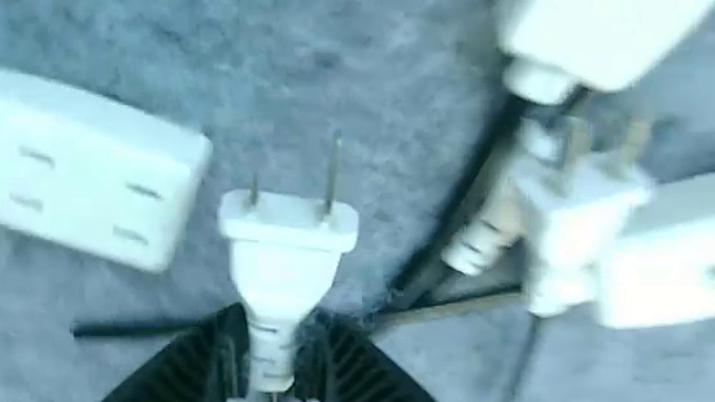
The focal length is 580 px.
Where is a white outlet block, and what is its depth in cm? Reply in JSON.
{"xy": [66, 167], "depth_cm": 11.5}
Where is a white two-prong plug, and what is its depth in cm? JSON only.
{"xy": [280, 250], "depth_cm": 11.0}
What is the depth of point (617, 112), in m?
0.13
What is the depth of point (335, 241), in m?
0.11
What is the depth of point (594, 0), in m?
0.10
